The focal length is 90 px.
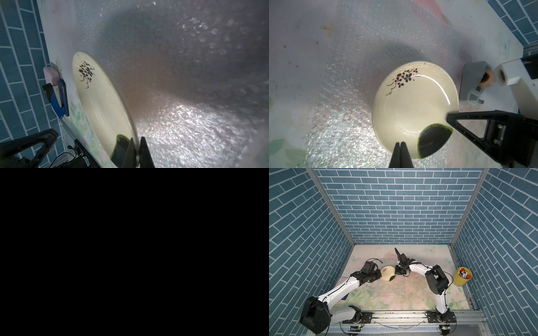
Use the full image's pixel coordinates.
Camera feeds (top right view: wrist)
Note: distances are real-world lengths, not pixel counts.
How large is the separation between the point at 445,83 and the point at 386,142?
137mm

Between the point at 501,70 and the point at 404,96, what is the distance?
0.477 feet

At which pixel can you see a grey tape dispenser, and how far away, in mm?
(475, 81), 258 mm

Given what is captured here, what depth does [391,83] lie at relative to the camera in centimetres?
14.9

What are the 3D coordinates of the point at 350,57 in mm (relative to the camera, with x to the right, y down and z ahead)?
(-88, -48, 163)

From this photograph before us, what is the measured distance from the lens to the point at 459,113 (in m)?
0.172

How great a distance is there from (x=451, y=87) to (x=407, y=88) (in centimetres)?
8.2

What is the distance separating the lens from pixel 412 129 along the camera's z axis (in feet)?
0.567

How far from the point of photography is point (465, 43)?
11.67 inches

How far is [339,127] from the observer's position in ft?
0.512

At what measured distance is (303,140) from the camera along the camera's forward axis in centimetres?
13.8

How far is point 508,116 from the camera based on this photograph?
0.129 m

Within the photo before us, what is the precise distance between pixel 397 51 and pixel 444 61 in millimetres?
141

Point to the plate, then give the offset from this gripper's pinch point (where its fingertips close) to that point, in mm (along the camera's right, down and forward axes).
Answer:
(414,109), offset (24, -11, 79)

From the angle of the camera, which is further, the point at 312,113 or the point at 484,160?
the point at 484,160

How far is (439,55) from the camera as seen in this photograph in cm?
25.0

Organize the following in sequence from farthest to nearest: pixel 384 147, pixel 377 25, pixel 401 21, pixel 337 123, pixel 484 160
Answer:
pixel 484 160, pixel 401 21, pixel 377 25, pixel 337 123, pixel 384 147

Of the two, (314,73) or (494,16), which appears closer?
(314,73)

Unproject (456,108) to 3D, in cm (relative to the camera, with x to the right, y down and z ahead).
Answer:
(10.6, 3.9, 18.0)
